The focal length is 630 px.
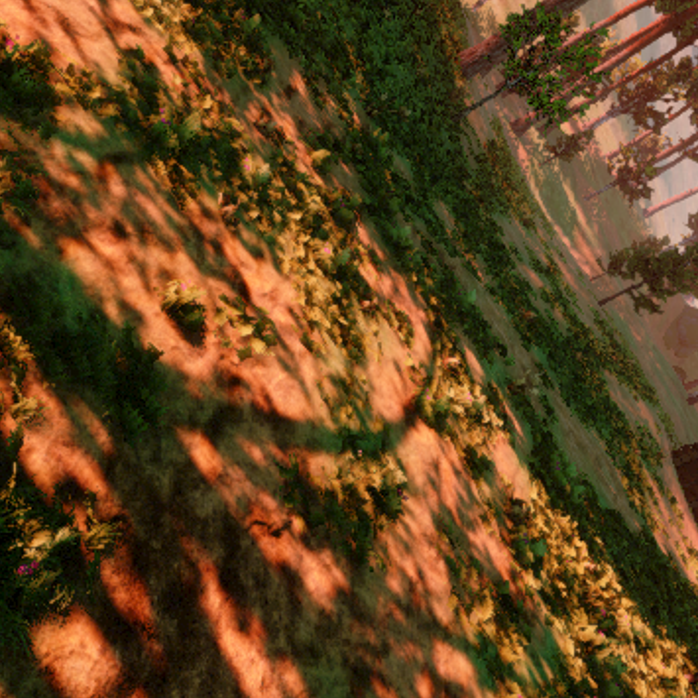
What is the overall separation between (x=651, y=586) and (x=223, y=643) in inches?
529

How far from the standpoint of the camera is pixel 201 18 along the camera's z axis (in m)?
9.75

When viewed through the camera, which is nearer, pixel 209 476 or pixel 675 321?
pixel 209 476

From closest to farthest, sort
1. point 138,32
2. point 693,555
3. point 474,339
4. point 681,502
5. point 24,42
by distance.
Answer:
point 24,42 → point 138,32 → point 474,339 → point 693,555 → point 681,502

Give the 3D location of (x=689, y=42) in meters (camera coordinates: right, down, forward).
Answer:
(22.45, -20.71, 42.51)

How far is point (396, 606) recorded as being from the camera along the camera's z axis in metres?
7.19

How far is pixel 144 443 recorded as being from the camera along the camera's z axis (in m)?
5.11

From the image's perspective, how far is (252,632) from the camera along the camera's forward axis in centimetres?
533

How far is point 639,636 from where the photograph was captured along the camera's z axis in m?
12.8

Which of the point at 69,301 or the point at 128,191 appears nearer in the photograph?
the point at 69,301

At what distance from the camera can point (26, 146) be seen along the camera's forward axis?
530 centimetres

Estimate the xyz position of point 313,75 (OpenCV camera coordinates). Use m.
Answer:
(-0.80, -6.11, 13.27)

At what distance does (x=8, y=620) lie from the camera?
11.7ft

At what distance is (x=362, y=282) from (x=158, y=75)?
450cm

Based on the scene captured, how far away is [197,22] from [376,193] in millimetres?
4951

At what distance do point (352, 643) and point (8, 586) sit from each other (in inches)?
141

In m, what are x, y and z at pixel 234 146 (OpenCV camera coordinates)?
(-1.66, -2.94, 8.61)

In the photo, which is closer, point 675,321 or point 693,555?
point 693,555

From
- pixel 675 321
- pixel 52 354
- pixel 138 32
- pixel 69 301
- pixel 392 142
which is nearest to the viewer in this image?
pixel 52 354

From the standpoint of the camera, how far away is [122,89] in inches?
268

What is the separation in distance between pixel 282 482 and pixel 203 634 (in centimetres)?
177

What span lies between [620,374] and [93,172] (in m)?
24.2

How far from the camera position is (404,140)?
17.8 m
